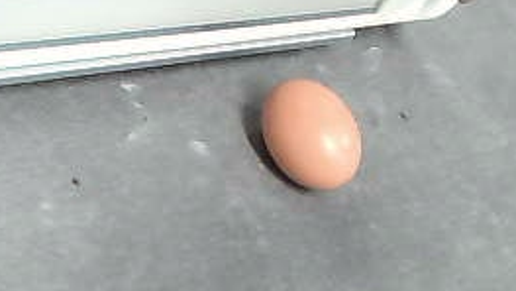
The depth of the egg located at (312, 136) is 43.3 centimetres.
In reality, the egg located at (312, 136) is 4.8 centimetres wide.
